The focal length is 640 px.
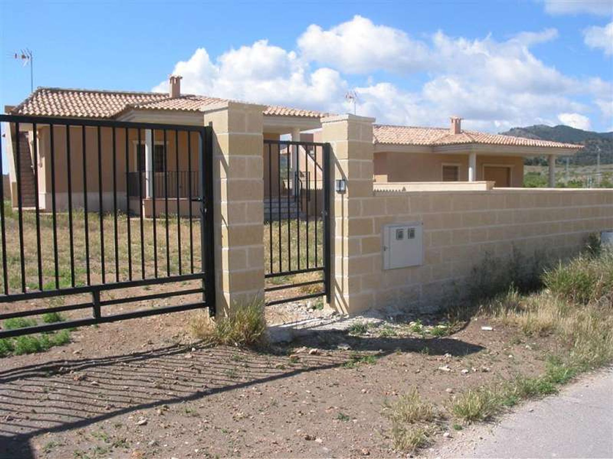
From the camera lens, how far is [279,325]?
6.98 meters

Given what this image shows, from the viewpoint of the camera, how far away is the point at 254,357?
589 centimetres

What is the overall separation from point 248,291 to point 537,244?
6.14 m

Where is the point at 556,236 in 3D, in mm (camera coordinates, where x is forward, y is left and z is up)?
(11180, -4385, -115)

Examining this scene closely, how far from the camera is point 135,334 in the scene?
6328 mm

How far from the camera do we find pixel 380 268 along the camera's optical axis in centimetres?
807

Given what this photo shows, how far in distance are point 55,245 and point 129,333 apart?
127 cm

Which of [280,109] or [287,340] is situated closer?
[287,340]

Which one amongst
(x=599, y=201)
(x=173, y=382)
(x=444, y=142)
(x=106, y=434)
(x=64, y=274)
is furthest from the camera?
(x=444, y=142)

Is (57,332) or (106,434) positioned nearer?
(106,434)

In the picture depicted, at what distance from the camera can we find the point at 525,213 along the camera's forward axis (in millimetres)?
10422

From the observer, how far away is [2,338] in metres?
5.32

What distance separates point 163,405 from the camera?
4.66 meters

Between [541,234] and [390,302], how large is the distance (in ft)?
13.0

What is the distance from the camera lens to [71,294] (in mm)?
5797

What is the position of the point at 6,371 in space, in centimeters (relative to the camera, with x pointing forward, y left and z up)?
(512, 241, -114)

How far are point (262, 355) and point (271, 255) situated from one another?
5.28 feet

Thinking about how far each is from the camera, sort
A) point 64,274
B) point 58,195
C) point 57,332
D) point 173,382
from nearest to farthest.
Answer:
point 173,382 < point 57,332 < point 64,274 < point 58,195

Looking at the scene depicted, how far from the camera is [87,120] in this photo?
5246mm

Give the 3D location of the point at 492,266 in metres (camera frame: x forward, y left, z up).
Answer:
(9.52, -2.77, -0.55)

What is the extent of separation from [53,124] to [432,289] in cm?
543

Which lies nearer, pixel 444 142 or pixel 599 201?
pixel 599 201

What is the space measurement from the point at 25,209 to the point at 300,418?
19.4 meters
